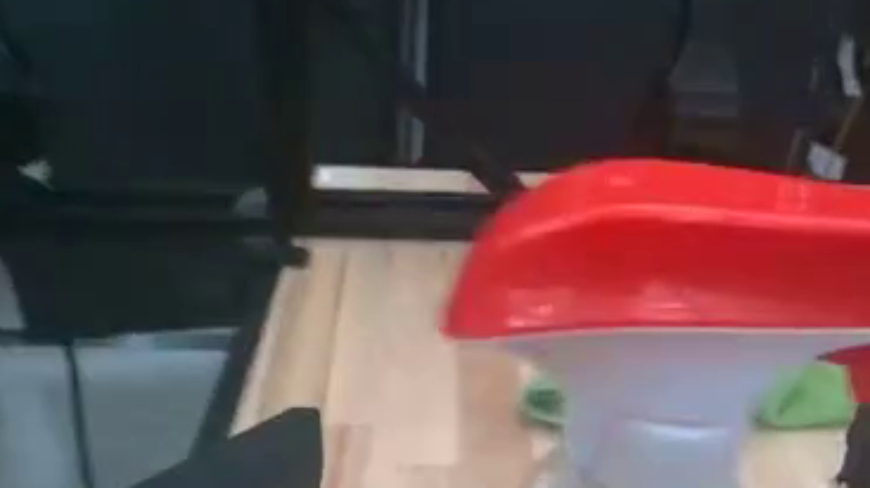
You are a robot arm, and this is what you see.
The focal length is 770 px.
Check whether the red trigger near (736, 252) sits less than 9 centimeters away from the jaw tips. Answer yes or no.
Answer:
yes
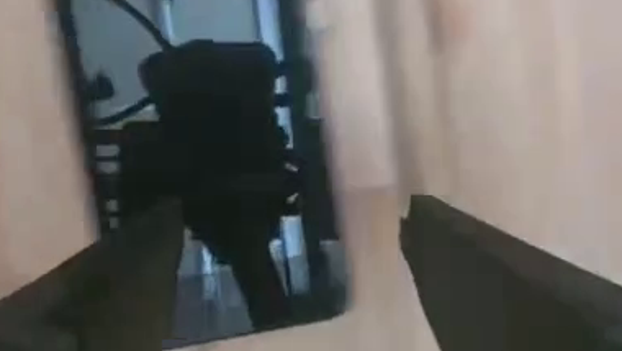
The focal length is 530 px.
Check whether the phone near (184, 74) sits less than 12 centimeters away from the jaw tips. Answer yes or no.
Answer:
yes
